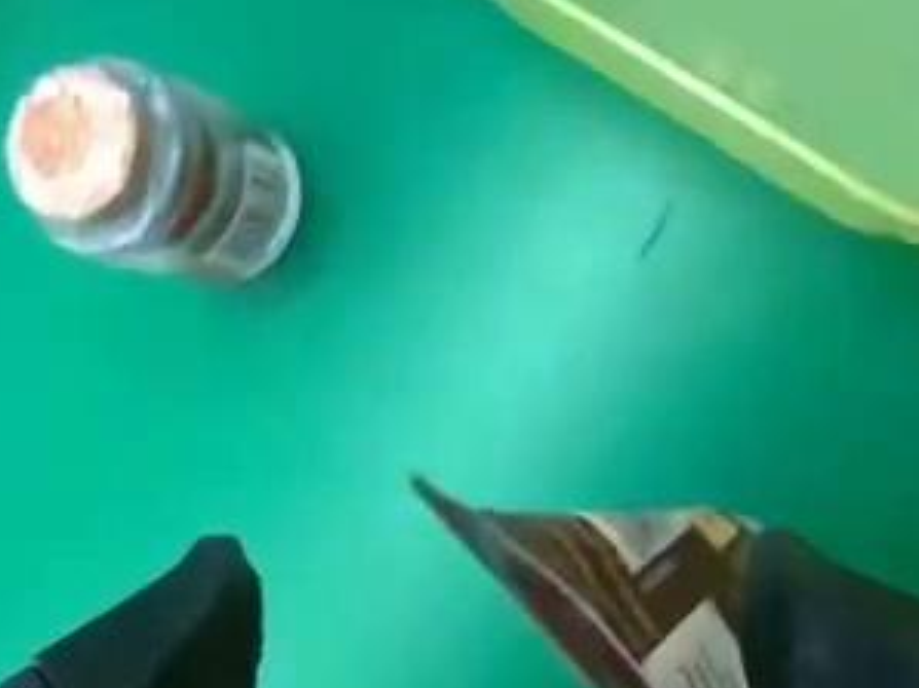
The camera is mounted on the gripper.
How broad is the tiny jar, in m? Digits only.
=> 0.042
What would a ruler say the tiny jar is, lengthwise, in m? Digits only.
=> 0.069
